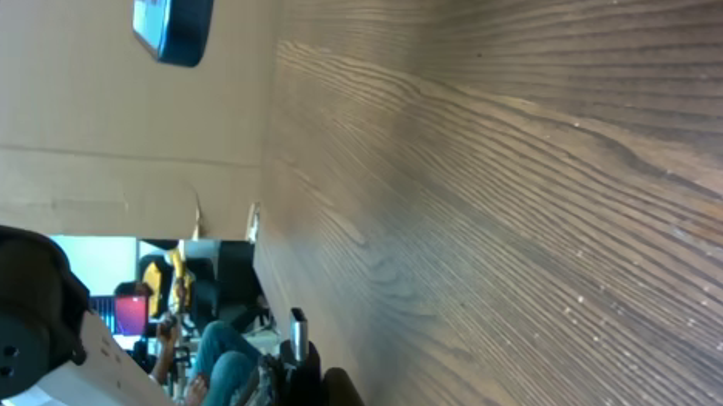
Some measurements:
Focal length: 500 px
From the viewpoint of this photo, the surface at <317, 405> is 3.1 in away.
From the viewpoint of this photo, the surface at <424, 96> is 15.8 in away.
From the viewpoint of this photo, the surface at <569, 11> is 10.7 in away.
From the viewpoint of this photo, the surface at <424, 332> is 15.4 in away.
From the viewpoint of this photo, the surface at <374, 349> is 18.3 in away.
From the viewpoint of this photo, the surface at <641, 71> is 9.2 in away.
